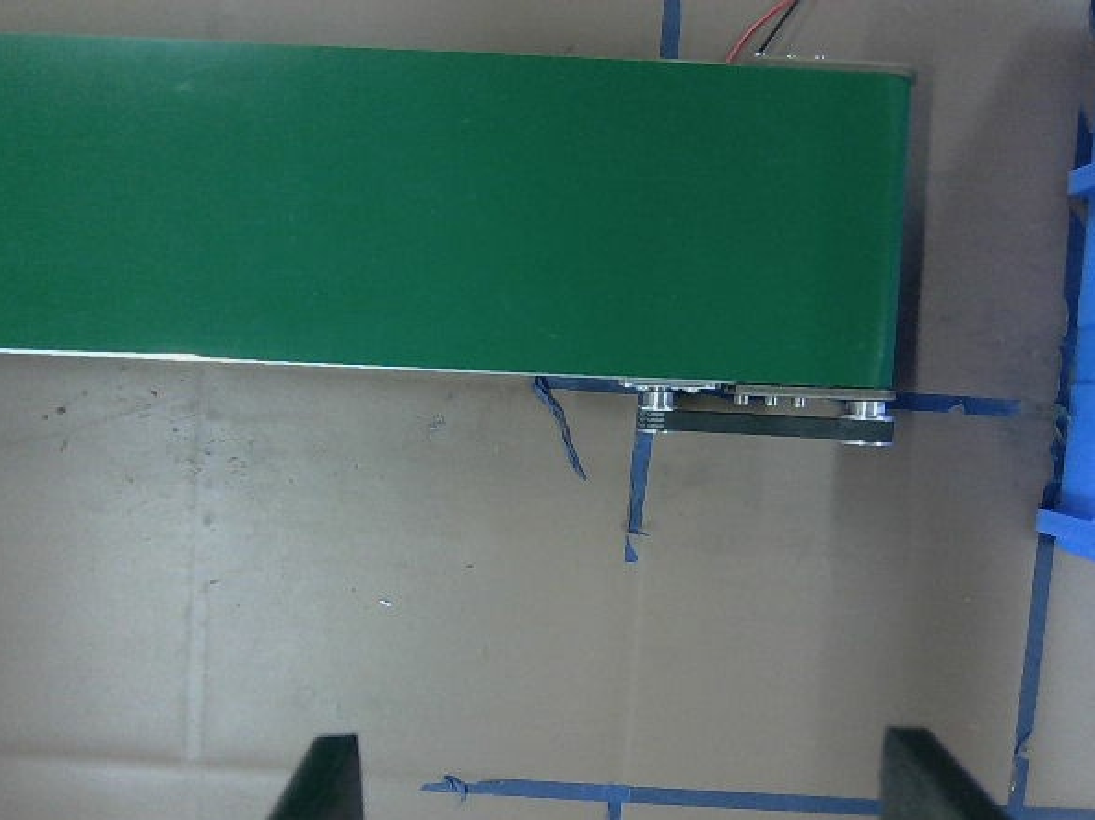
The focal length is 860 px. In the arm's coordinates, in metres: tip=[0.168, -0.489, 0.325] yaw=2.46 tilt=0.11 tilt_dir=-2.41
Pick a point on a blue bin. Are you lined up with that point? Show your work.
Blue bin: pixel (1092, 520)
Going straight down, the gripper lands at: (567, 540)
Error right in the image ~ 0.277 m
Error up in the image ~ 0.010 m
Image right, in the arm's axes = (cos(yaw), sin(yaw)) = (cos(2.46), sin(2.46)) = (-0.777, 0.630)
Image up, in the arm's axes = (-sin(yaw), cos(yaw)) = (-0.630, -0.777)
Move = error right * image right + error up * image up = 0.277 * (-0.777, 0.630) + 0.010 * (-0.630, -0.777) = (-0.222, 0.167) m
Goal = tip + move = (0.168, -0.489) + (-0.222, 0.167) = (-0.054, -0.322) m
Distance to move = sqrt((-0.222)**2 + 0.167**2) = 0.278 m
Lined up (within 0.02 m)? 0.278 >= 0.02, so no
